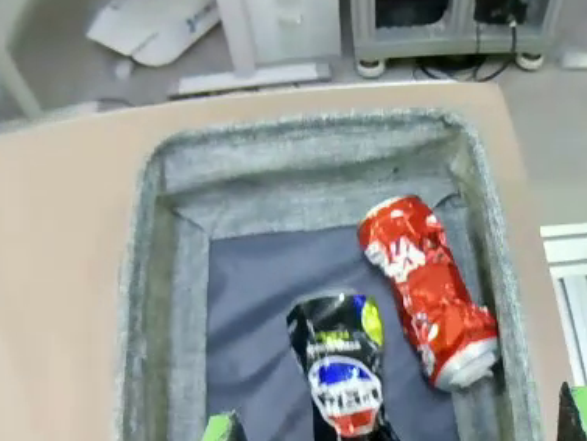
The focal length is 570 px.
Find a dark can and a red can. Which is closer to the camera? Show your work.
Dark can: at (344, 405), depth ≈ 30.4 cm
Red can: at (425, 292), depth ≈ 34.5 cm
Comparison: 30.4 < 34.5
Answer: dark can
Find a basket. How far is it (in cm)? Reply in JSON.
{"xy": [162, 289], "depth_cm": 36.2}
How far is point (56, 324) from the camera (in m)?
0.381
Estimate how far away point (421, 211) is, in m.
0.370
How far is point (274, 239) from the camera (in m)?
0.403
